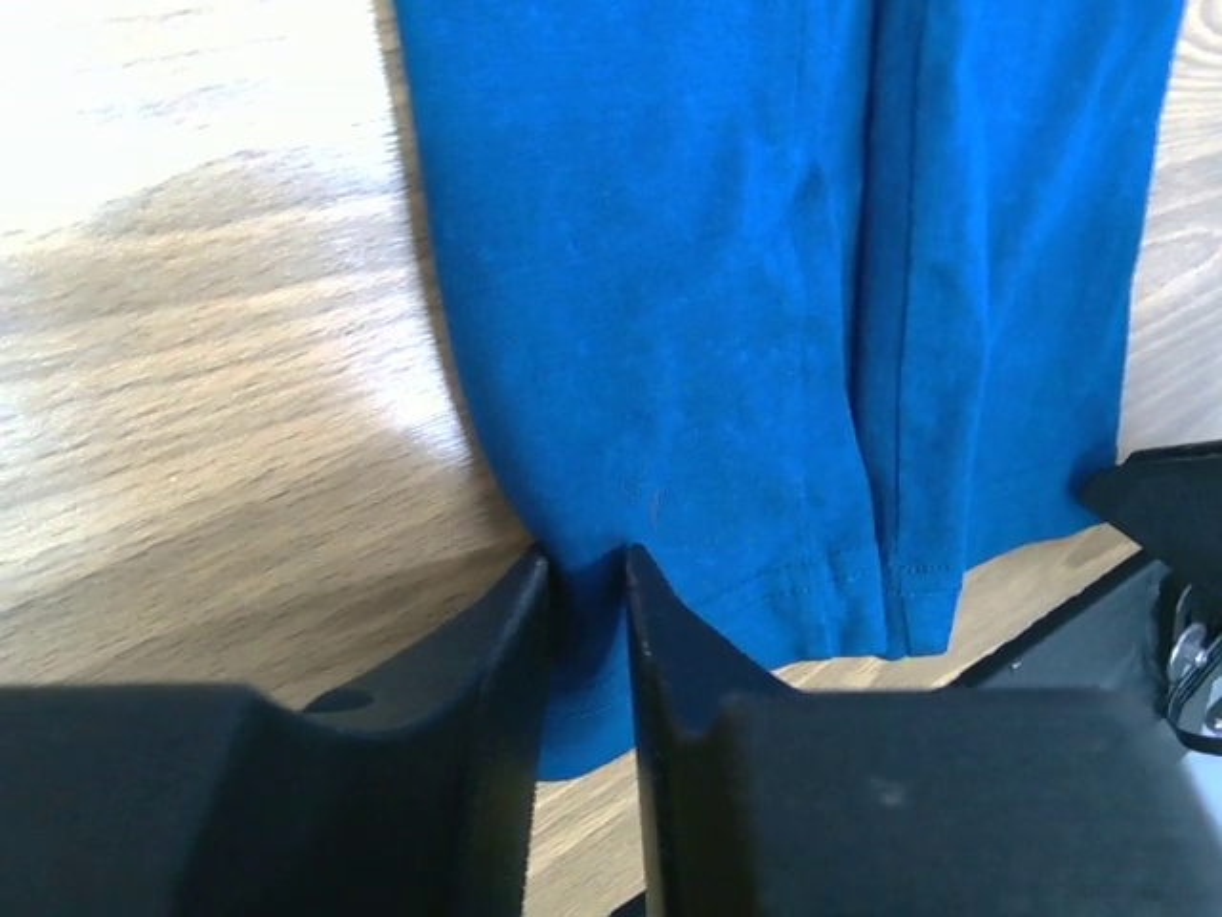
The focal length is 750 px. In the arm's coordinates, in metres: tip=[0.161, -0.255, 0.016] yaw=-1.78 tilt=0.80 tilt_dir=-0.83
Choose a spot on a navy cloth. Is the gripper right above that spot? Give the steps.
Navy cloth: at (787, 258)
Spot straight below the gripper: (584, 561)
Gap right in the picture ≈ 0.049 m
Gap up in the picture ≈ 0.059 m
Picture right, in the arm's axes = (cos(yaw), sin(yaw)) = (cos(-1.78), sin(-1.78)) = (-0.208, -0.978)
Picture up, in the arm's axes = (-sin(yaw), cos(yaw)) = (0.978, -0.208)
Move = gap right · picture right + gap up · picture up = 0.049 · (-0.208, -0.978) + 0.059 · (0.978, -0.208) = (0.048, -0.060) m
New position = tip + move = (0.161, -0.255) + (0.048, -0.060) = (0.209, -0.315) m
Length of the move = √(0.048² + (-0.060)²) = 0.077 m
Lined up (within 0.02 m)? 0.077 ≥ 0.02, so no
